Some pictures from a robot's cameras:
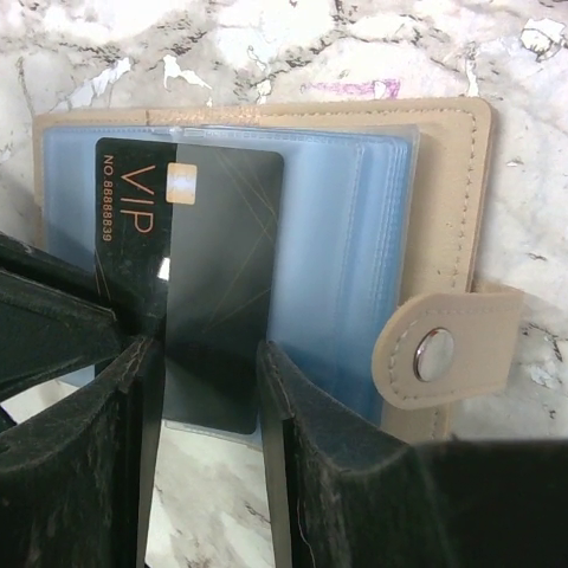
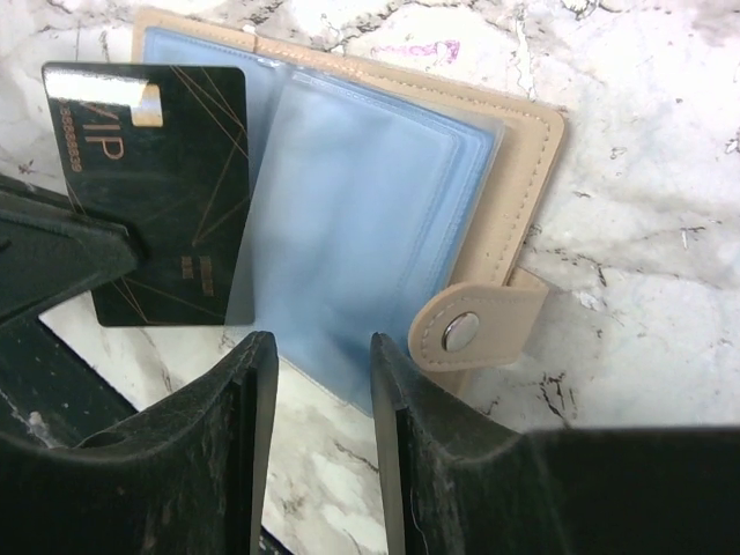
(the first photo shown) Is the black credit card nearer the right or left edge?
Left.
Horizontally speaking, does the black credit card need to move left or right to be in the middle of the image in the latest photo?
Right.
